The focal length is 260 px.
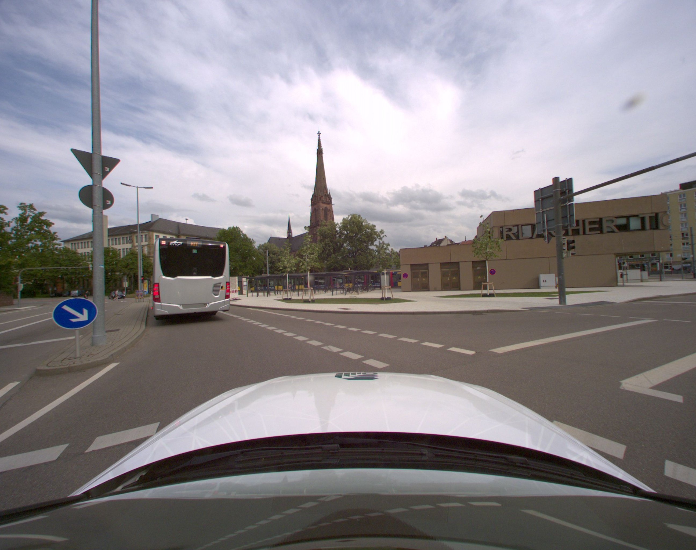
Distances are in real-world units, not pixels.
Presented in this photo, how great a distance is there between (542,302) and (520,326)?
318 inches

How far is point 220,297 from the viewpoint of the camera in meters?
10.1

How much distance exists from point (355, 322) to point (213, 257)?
19.6ft

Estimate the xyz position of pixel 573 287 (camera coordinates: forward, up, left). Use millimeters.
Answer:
(23236, -1230, -19687)

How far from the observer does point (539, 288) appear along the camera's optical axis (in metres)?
24.0

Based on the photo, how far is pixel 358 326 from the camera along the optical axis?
8.13m

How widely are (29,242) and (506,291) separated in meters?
63.7

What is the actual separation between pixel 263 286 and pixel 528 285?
40666mm

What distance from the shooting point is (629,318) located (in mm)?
7917

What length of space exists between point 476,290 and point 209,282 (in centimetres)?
2289

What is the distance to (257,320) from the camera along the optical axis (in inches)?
406

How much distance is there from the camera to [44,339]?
313 inches

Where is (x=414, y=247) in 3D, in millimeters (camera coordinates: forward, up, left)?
(27221, 2668, -6419)

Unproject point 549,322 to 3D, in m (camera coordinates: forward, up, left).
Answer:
(7.70, -1.44, -5.80)

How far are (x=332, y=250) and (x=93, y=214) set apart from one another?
228 feet

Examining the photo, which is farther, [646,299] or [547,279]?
[547,279]

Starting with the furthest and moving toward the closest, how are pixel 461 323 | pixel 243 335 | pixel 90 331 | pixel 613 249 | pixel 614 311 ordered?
pixel 613 249 > pixel 614 311 > pixel 90 331 > pixel 461 323 > pixel 243 335

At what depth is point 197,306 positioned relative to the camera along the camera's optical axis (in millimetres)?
9676

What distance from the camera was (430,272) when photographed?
26.8 meters

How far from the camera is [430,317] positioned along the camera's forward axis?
385 inches

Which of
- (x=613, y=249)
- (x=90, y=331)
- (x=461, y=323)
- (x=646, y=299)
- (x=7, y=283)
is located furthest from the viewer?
(x=7, y=283)

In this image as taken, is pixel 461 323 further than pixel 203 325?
No

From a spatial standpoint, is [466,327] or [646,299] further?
[646,299]
